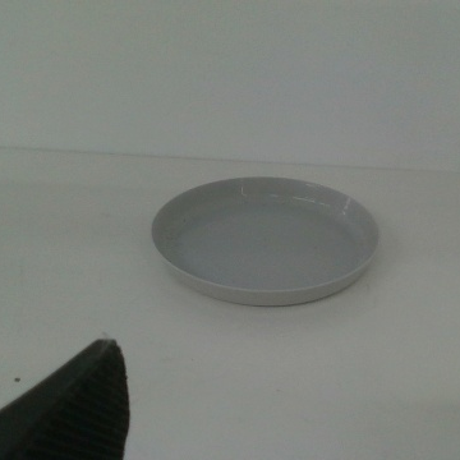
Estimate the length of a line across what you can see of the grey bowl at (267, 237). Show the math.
Physical size: about 17.7 cm
Edge pixels: (153, 242), (377, 242)
Apparent size = 377 - 153 = 224 px
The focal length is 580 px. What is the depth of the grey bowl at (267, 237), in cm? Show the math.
Distance from the camera = focal length * physical size / apparent size = 580 * 17.7 / 224 = 45.8 cm
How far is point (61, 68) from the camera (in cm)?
59.2
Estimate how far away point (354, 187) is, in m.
0.586
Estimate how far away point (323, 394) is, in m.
0.336
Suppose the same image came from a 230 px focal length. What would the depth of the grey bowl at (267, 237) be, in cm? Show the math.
Distance from the camera = focal length * physical size / apparent size = 230 * 17.7 / 224 = 18.2 cm
